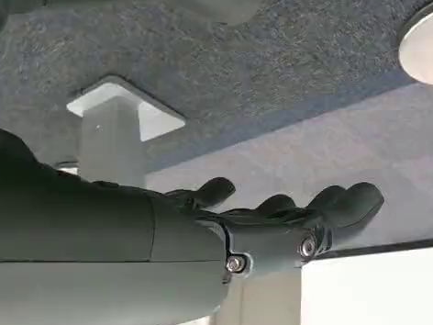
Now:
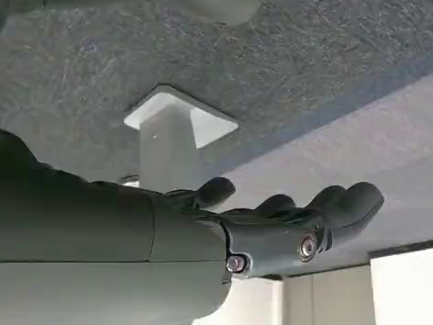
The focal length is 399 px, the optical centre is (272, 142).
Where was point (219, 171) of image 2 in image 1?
[161, 166]
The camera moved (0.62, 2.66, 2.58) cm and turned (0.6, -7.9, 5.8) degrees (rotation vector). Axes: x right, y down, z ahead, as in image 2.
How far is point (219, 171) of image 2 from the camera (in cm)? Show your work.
Same point in image 1: (161, 166)
Lens distortion: small
Corrected for the turn = (161, 166) rotated by (-0.6, 7.9, -5.8) degrees = (221, 178)
Disparity in y = 178 - 171 = 7 px, too small to triangulate
Estimated depth ≈ 160.2 cm
